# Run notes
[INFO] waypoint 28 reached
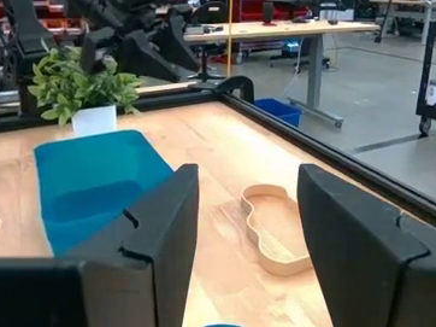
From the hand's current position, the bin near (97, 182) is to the left.
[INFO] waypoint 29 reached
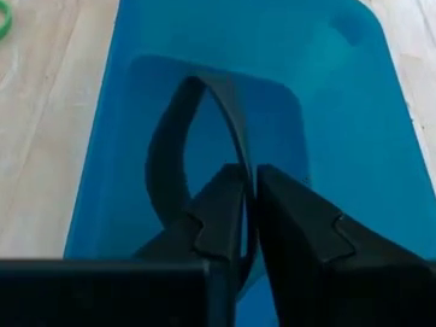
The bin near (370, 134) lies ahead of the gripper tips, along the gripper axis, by 74 millimetres.
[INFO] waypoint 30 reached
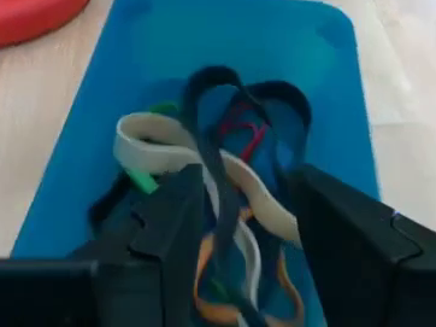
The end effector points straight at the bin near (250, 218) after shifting 9 millimetres right and 54 millimetres down.
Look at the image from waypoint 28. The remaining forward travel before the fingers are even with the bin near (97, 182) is 337 millimetres.
